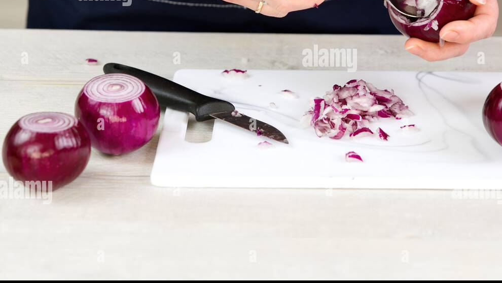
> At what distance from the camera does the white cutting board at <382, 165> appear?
0.960 m
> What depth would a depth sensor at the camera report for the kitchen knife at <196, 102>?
1.013 m
